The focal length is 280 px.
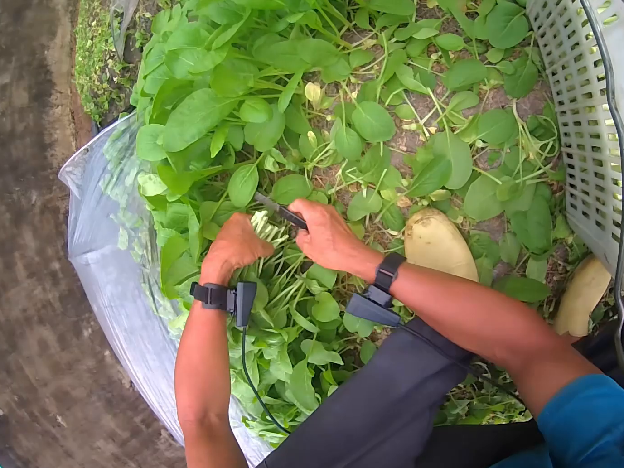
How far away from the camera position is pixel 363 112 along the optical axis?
36.2cm

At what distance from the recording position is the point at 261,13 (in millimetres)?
287

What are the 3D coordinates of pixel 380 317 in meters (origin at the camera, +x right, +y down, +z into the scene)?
(0.084, 0.105, 0.329)

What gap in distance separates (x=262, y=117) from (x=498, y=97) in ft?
1.08

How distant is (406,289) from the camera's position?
1.062 ft

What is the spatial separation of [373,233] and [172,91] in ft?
1.40

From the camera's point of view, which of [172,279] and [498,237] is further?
[172,279]

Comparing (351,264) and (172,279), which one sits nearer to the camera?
(351,264)

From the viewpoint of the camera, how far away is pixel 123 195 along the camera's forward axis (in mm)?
899

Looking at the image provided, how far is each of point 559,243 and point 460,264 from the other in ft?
0.58

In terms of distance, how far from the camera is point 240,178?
1.407 feet

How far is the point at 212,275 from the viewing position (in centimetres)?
36.9

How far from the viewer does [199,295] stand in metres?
0.36

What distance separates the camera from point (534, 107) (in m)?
0.26

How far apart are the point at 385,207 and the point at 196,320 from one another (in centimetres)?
33.5

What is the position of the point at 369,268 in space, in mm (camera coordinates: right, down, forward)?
(72, 43, 345)

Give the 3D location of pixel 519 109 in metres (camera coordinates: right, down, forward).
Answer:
(0.283, -0.173, 0.275)

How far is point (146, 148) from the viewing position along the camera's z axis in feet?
1.28

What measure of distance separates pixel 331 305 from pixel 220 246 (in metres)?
0.20

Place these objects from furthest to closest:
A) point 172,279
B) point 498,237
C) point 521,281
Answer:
point 172,279 → point 498,237 → point 521,281

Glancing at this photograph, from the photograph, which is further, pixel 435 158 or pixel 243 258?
pixel 243 258

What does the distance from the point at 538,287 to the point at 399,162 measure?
28.7 centimetres

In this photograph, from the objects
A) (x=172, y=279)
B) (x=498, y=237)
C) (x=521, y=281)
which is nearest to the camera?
(x=521, y=281)
